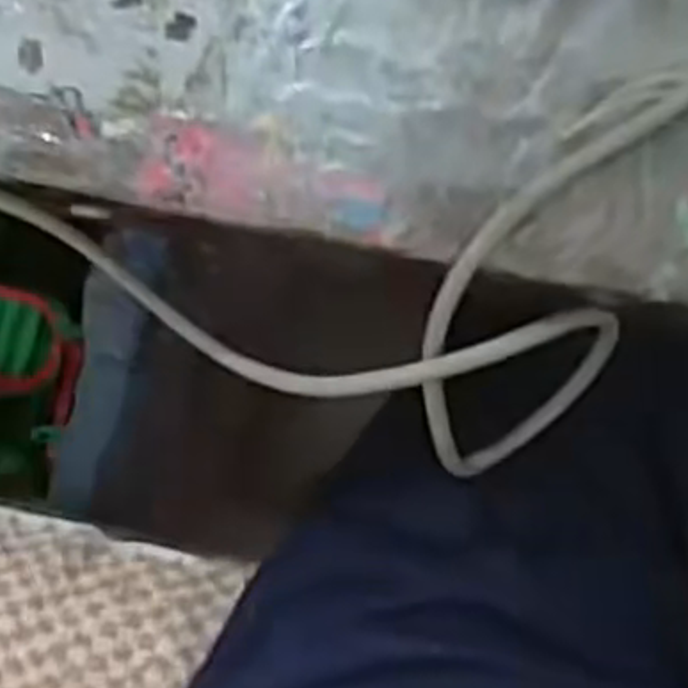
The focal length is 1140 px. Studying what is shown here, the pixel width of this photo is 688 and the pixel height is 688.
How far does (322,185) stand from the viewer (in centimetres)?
38.9

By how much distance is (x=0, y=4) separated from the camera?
0.399 metres

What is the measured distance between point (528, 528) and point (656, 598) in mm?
66

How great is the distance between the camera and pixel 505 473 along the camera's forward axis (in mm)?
501

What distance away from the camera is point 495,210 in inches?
15.22

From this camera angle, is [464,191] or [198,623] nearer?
[464,191]

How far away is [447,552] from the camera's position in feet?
1.615

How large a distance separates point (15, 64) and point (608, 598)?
1.066ft

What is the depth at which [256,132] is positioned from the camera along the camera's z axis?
0.392 meters

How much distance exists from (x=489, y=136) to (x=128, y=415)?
355 millimetres

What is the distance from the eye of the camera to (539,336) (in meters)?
0.420

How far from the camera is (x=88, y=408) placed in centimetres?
67.3

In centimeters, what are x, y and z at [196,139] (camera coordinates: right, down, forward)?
(-5.2, -7.2, 39.4)

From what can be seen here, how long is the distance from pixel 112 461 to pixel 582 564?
0.296 meters

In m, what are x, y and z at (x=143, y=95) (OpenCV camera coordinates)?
(-0.071, -0.088, 0.395)

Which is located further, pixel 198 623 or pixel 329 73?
pixel 198 623

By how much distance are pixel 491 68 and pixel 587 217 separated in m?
0.060

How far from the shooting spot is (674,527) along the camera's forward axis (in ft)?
1.726

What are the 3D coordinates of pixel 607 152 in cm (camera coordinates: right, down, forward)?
(8.7, -6.4, 38.2)
